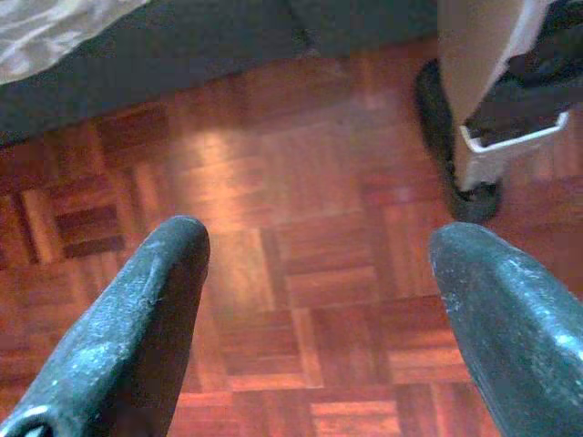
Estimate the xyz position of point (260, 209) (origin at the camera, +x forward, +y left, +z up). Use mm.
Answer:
(582, 50, 13)

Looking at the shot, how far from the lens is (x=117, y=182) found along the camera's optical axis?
0.625m

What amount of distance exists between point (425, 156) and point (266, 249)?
27.4 cm

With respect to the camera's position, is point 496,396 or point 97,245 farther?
point 97,245

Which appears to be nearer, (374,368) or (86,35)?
(86,35)

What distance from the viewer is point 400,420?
0.578 meters

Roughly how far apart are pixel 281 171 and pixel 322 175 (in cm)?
6.3

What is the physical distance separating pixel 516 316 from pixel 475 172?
0.372 m

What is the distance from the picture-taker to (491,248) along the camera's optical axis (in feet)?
0.257

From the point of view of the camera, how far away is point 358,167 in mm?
535

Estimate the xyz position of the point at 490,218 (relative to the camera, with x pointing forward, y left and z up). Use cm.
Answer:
(49.0, -26.4, 0.0)

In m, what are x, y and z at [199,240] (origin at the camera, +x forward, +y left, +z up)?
(0.092, 0.023, -0.006)

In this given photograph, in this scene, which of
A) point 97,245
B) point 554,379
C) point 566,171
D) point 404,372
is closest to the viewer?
point 554,379

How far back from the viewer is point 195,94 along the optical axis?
22.79 inches

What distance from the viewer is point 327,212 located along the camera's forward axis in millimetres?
555

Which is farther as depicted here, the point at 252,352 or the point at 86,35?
the point at 252,352

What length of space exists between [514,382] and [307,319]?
0.538m

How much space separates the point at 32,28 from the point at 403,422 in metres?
0.663

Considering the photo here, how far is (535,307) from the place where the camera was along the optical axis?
6.1 centimetres

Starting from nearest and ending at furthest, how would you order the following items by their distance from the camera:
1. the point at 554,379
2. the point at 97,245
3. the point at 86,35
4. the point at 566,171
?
the point at 554,379 < the point at 86,35 < the point at 566,171 < the point at 97,245

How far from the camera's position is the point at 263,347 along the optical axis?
614mm

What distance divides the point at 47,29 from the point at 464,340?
1.126 feet

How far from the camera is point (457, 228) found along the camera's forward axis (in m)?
0.093
